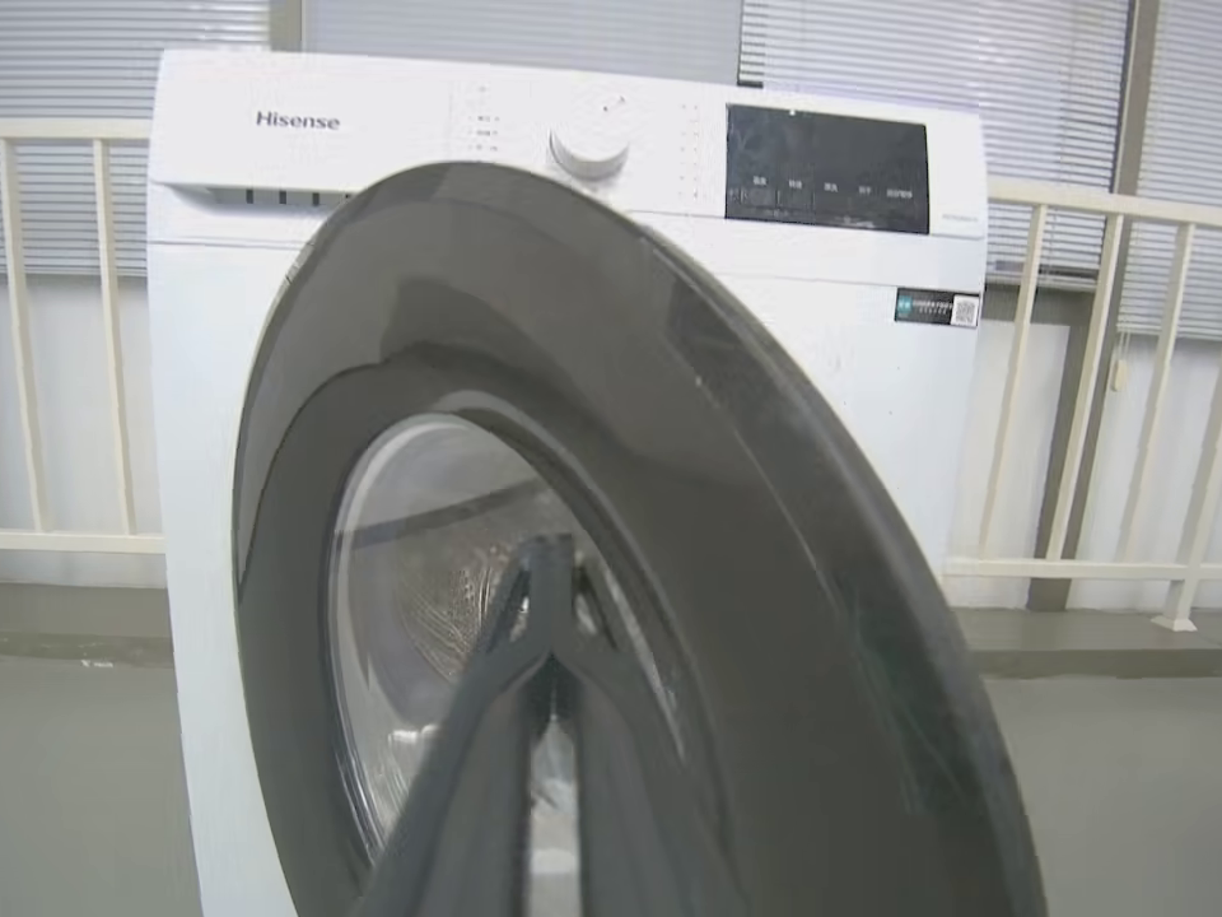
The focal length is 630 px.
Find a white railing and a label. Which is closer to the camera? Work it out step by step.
White railing: at (1185, 571), depth ≈ 127.1 cm
Label: at (931, 307), depth ≈ 47.0 cm
Compare the depths: 47.0 < 127.1
Answer: label
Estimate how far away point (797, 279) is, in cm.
46.2
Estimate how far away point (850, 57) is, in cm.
108.4
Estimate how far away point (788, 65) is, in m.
1.083
